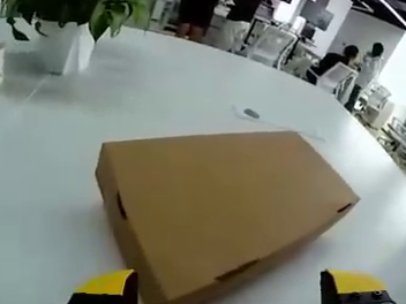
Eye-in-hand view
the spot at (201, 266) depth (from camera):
15.6 centimeters
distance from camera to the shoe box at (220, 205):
20.7 centimeters
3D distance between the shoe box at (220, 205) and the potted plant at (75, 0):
44.7 centimeters
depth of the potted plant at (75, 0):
34.8 centimeters
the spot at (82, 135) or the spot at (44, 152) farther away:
The spot at (82, 135)
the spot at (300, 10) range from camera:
327.5 centimeters
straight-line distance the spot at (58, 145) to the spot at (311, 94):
99.0 centimeters
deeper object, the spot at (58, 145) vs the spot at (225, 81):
The spot at (225, 81)
